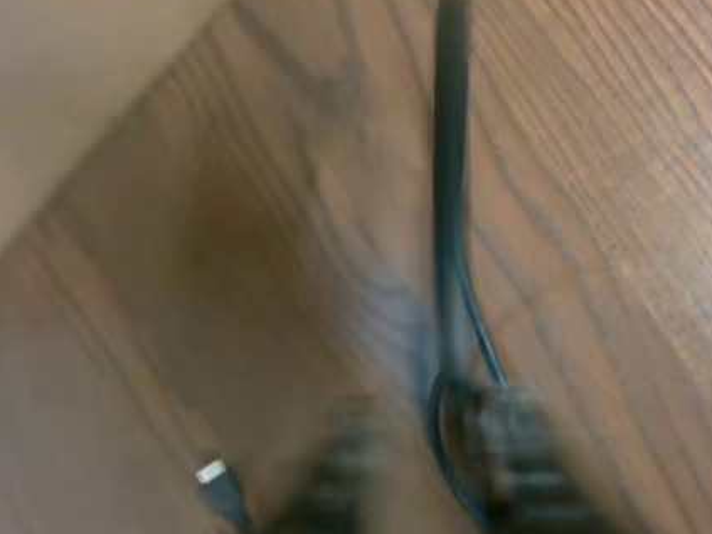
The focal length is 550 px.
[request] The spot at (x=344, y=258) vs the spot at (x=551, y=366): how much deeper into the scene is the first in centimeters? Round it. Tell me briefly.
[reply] by 4 centimetres
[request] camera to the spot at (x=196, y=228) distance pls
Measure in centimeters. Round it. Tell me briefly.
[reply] Close to 35 centimetres.
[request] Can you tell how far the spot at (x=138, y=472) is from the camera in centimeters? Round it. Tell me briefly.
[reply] Around 42 centimetres.
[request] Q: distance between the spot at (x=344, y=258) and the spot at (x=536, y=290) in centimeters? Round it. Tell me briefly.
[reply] Somewhere around 11 centimetres.
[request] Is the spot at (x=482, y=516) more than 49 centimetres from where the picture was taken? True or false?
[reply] False.
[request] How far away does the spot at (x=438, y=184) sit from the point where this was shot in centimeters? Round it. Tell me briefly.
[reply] I'd estimate 27 centimetres.
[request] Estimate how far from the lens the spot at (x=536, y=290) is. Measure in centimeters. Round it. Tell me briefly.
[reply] Estimated at 26 centimetres.
